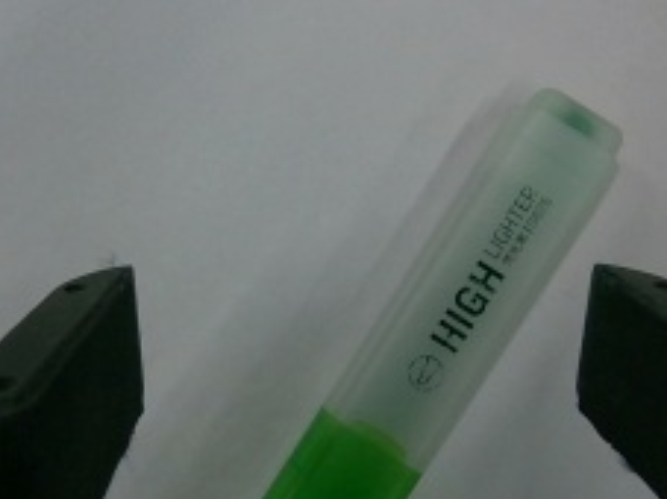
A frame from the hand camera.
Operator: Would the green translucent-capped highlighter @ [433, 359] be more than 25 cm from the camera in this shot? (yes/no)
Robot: No
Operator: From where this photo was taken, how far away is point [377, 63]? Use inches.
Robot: 5.8 in
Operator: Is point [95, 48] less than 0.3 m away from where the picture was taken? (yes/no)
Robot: Yes
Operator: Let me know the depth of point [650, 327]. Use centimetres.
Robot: 8.6 cm
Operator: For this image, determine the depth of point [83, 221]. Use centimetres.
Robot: 14.1 cm
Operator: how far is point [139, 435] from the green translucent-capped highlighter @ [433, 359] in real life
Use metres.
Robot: 0.065 m
